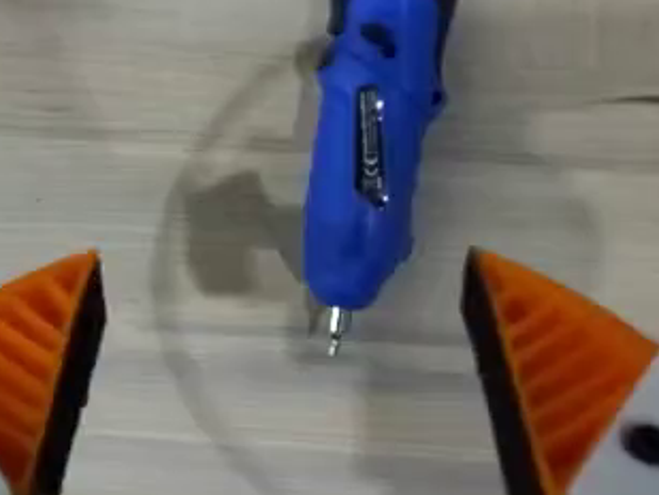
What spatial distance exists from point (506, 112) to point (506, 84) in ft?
0.041

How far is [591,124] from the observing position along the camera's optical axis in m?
0.364

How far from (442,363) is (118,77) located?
204 mm

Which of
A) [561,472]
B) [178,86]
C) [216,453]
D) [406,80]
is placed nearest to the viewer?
[561,472]

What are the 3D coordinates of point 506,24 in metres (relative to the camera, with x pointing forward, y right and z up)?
(0.355, 0.079, 0.100)

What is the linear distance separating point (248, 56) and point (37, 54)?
0.319 feet

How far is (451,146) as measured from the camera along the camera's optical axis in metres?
0.363

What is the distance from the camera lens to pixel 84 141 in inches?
13.99

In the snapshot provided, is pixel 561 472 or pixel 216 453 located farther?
pixel 216 453

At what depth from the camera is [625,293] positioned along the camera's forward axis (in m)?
0.379

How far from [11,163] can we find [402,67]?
18.5 centimetres

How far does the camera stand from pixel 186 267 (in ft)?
1.206

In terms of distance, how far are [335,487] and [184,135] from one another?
18.8cm

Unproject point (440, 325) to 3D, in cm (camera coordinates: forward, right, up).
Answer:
(37.8, 5.2, -3.7)

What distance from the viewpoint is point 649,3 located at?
0.356 meters

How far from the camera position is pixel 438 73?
32.9cm

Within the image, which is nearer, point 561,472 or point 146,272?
point 561,472

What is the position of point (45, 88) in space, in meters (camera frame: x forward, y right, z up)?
(0.350, -0.131, 0.074)

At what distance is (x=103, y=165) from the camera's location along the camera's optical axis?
35.8cm

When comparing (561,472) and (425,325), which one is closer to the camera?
(561,472)

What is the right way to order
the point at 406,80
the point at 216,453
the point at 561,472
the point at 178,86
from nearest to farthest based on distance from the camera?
the point at 561,472
the point at 406,80
the point at 178,86
the point at 216,453

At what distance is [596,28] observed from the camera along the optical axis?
1.171 feet

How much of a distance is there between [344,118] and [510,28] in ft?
0.309
